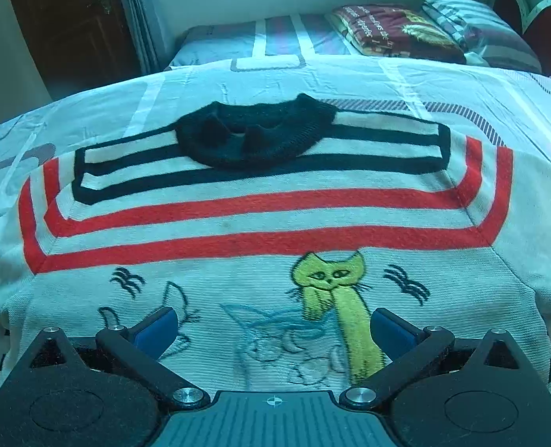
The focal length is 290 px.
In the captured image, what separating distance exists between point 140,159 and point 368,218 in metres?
0.22

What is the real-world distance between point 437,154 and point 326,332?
194 millimetres

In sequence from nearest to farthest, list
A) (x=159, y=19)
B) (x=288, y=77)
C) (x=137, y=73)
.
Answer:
(x=288, y=77) → (x=159, y=19) → (x=137, y=73)

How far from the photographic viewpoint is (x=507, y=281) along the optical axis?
15.7 cm

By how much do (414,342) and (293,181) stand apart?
16.3 cm

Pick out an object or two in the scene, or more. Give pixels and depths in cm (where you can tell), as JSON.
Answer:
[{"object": "small white sweater", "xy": [259, 220], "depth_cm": 21.1}, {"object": "dark wooden door", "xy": [74, 23]}, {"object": "black collar", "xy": [251, 137], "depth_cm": 25.9}]

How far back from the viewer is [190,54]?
1.13 m

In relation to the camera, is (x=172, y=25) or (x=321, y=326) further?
(x=172, y=25)

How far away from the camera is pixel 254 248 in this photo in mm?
197

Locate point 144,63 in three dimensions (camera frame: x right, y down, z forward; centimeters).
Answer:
(-79.8, -99.3, 145.6)

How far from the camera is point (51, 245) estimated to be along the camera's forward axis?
0.682 feet

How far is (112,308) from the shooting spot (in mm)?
174

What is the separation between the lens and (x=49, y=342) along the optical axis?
7.1cm

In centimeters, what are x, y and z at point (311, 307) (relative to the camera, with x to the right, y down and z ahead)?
(2.2, 5.0, 16.8)

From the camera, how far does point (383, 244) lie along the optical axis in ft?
0.62

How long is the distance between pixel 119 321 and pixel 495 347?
0.682ft

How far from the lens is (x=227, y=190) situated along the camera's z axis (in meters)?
0.23

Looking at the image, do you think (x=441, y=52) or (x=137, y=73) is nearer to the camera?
(x=441, y=52)
